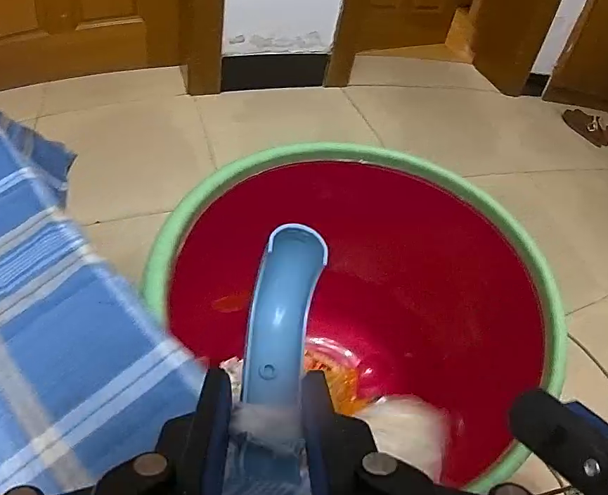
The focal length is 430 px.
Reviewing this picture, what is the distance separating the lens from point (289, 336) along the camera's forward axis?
13.6cm

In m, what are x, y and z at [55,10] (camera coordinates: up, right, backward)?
(0.754, -0.750, -1.036)

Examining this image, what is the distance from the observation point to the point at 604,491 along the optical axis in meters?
0.086

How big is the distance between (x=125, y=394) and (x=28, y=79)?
146.0 cm

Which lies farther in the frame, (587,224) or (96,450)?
(587,224)

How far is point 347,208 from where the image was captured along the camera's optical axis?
1.063 feet

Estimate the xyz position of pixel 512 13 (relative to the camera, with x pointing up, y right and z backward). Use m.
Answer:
(1.032, 0.927, -1.540)

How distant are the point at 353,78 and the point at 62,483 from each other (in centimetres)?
152.9

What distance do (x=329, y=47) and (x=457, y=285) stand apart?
1.163 m

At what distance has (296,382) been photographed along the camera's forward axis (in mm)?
126

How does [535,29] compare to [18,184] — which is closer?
[18,184]

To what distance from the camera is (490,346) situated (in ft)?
0.942

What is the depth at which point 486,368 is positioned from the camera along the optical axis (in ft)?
0.939

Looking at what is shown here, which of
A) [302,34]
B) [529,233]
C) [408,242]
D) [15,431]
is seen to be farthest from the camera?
[302,34]

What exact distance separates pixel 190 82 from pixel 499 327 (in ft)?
3.896

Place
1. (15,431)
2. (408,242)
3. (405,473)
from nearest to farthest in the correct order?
(405,473)
(15,431)
(408,242)

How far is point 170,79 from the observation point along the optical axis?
1.286 metres

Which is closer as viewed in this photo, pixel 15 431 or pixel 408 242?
pixel 15 431

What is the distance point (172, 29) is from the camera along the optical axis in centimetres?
124.0

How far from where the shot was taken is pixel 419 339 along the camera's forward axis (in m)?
0.389

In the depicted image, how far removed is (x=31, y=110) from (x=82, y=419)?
1.330 metres

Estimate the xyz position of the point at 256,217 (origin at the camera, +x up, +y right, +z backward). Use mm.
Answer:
(21, -32, -292)

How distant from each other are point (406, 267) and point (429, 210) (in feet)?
0.214
